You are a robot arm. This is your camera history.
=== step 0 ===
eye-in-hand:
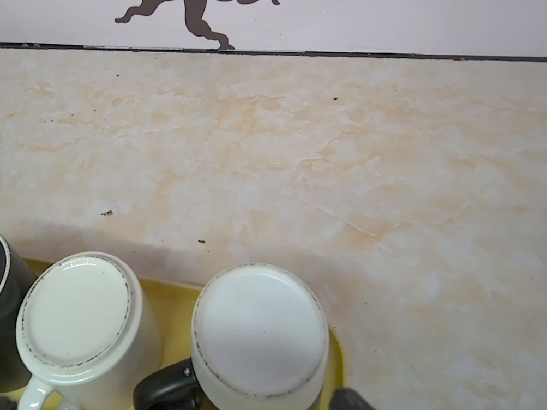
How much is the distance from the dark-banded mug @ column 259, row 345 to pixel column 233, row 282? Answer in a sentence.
The distance is about 0.034m.
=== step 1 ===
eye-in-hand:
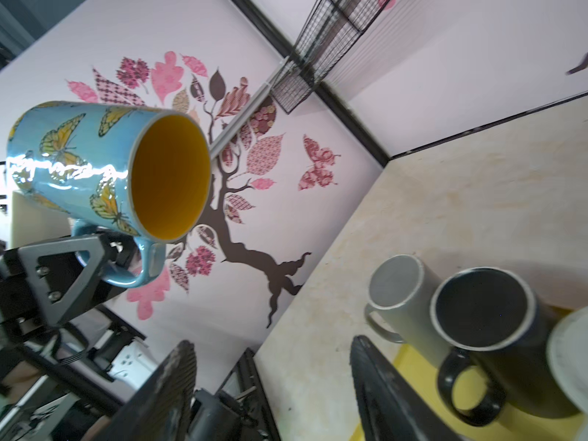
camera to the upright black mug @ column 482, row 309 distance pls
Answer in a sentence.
That's 0.234m.
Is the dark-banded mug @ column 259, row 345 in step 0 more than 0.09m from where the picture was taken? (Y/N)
Y
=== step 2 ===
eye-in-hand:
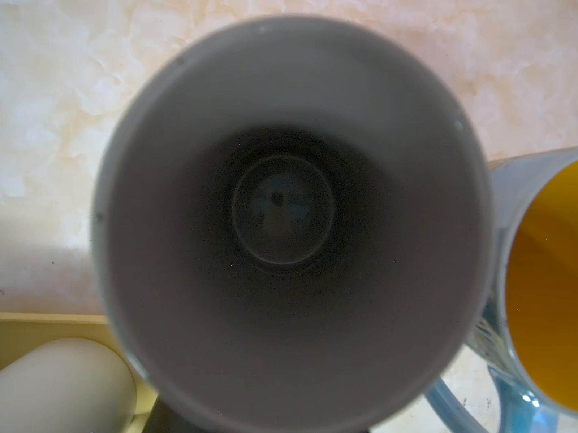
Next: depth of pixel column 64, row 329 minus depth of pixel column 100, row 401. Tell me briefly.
Looks like 0.022m.
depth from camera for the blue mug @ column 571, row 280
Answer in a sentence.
It's 0.116m away.
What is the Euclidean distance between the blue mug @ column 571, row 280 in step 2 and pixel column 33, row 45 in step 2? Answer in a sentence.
I get 0.339m.
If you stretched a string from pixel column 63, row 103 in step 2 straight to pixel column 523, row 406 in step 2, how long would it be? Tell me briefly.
Estimated: 0.288m.
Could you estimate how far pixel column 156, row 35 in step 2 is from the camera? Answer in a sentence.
I'd say 0.166m.
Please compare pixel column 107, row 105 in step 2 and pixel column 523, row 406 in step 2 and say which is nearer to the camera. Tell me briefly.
Should be pixel column 523, row 406 in step 2.
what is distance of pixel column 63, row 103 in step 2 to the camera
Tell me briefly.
Looks like 0.164m.
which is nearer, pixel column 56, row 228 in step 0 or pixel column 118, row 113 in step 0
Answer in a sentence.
That would be pixel column 56, row 228 in step 0.
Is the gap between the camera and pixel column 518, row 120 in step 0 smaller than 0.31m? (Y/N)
N
